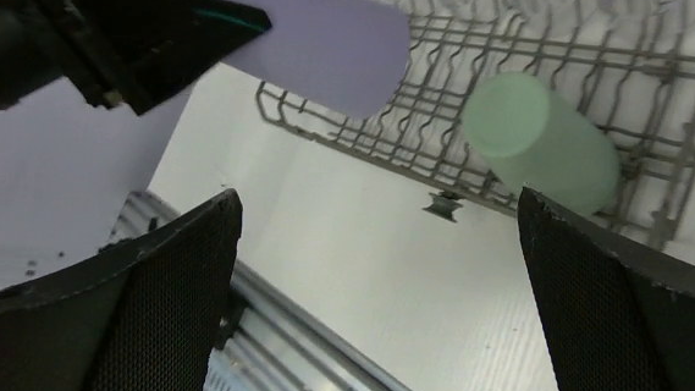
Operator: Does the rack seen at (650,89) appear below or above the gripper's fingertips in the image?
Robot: Above.
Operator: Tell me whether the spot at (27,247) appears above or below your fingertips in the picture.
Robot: Below.
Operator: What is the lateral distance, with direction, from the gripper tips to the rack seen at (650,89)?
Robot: Right 22.2 cm.
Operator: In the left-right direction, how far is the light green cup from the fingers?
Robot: Right 9.4 cm.
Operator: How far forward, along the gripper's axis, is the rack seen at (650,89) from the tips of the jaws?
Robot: 19.7 cm.
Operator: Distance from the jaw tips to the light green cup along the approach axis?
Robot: 10.0 cm.
